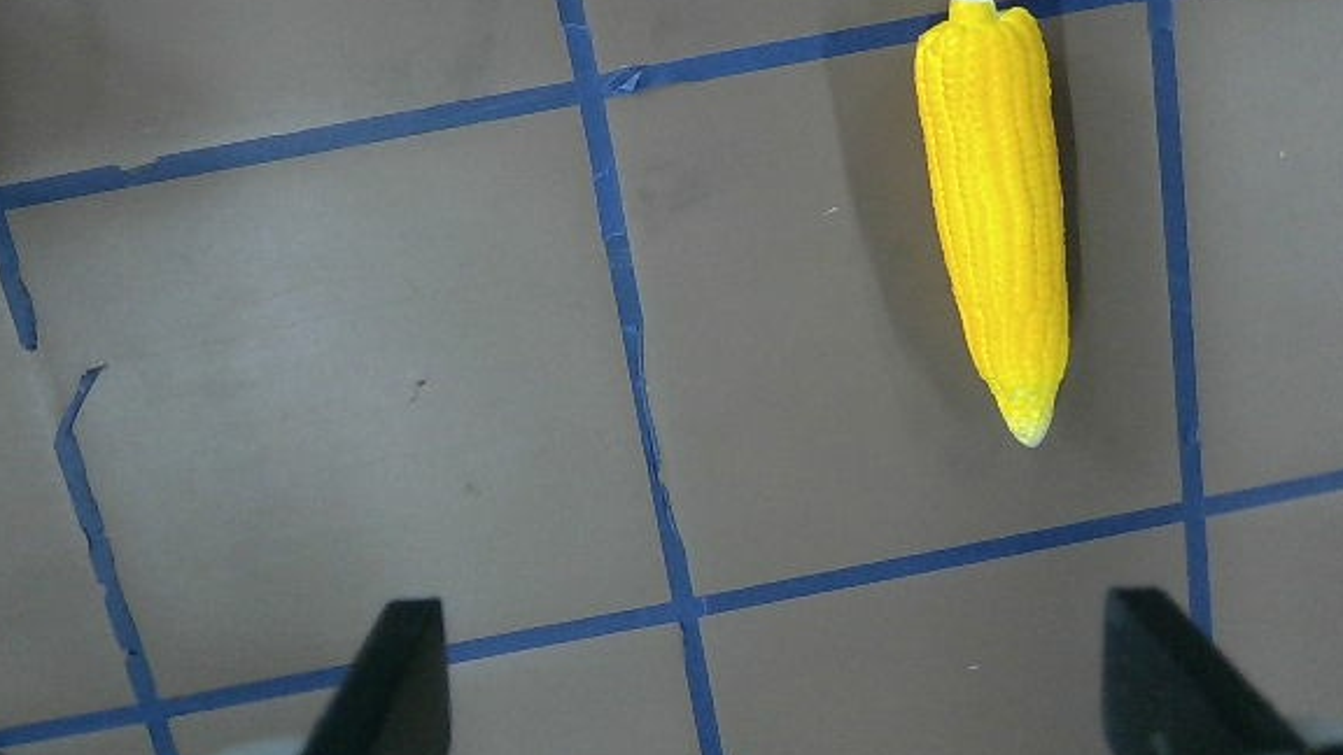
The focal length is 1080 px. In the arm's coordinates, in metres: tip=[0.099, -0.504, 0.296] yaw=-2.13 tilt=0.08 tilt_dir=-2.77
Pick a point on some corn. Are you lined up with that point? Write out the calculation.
Corn: at (980, 64)
Where the gripper would land: (675, 256)
Error right in the image ≈ 0.114 m
Error up in the image ≈ 0.080 m
Image right, in the arm's axes = (cos(yaw), sin(yaw)) = (cos(-2.13), sin(-2.13)) = (-0.531, -0.848)
Image up, in the arm's axes = (-sin(yaw), cos(yaw)) = (0.848, -0.531)
Move = error right * image right + error up * image up = 0.114 * (-0.531, -0.848) + 0.080 * (0.848, -0.531) = (0.007, -0.139) m
Target = tip + move = (0.099, -0.504) + (0.007, -0.139) = (0.106, -0.643) m
Distance to move = sqrt(0.007^2 + (-0.139)^2) = 0.139 m
Lined up (within 0.02 m)? 0.139 >= 0.02, so no
